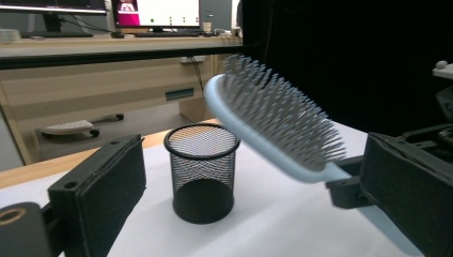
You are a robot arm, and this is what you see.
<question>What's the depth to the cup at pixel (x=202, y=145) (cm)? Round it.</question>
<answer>Its depth is about 31 cm.</answer>
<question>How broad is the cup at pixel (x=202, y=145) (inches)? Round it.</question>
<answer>I'd say 3 in.</answer>
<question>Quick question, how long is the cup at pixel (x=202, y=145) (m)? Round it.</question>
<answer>Roughly 0.13 m at its longest.</answer>
